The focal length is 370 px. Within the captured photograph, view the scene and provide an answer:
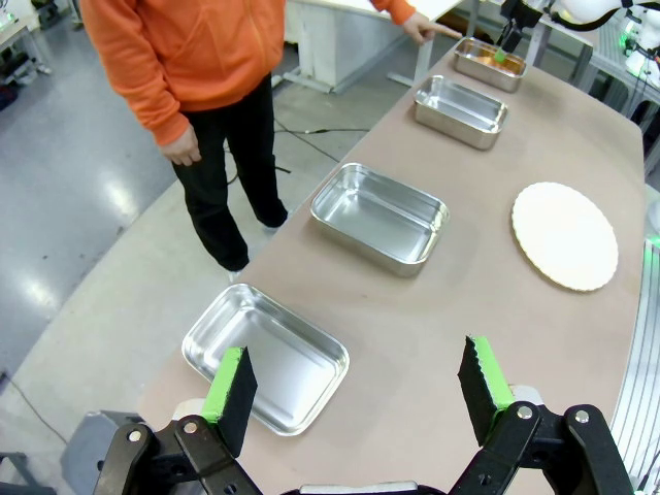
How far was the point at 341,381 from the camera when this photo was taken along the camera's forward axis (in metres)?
0.455

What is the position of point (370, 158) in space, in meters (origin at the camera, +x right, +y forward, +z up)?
(0.074, 0.657, 0.171)

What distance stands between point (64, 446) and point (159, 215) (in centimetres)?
121.2

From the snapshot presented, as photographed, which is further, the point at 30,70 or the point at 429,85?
the point at 30,70

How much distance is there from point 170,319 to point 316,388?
122.1 cm

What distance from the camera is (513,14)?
0.631 m

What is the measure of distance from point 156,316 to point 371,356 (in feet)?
4.238

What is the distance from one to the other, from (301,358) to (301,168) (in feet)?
4.972

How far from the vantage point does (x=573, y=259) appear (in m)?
0.532

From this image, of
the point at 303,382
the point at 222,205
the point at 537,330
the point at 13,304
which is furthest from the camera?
the point at 13,304

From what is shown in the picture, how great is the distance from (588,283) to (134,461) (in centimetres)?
63.5

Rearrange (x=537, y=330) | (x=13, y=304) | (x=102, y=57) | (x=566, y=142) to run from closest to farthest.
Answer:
(x=537, y=330), (x=102, y=57), (x=566, y=142), (x=13, y=304)

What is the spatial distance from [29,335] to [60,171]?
1.131 meters

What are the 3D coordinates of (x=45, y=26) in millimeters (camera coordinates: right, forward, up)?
(-4082, 3481, 3258)

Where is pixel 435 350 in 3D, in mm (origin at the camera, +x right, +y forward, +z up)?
(141, 475, -130)

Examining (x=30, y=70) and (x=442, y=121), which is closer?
(x=442, y=121)

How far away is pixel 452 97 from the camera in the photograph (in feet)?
2.413

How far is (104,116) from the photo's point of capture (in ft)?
7.331

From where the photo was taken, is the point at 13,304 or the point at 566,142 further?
the point at 13,304

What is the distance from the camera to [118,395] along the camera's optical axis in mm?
1293

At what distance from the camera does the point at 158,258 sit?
162.5cm

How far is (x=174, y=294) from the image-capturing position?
5.023ft

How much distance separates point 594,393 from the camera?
1.397 feet
